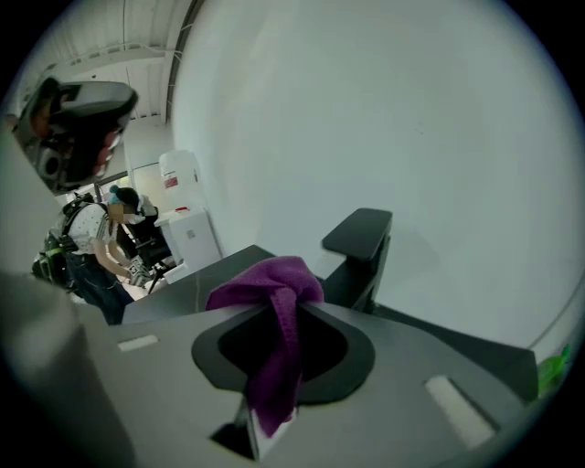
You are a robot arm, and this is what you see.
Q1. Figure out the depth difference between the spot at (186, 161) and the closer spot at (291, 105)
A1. 24.6 inches.

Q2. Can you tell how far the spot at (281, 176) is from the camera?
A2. 11.3 inches.

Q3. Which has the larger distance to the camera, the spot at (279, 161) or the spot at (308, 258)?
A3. The spot at (308, 258).

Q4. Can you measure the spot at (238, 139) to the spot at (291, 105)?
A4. 8.8 inches.

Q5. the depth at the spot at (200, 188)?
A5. 37.0 inches.

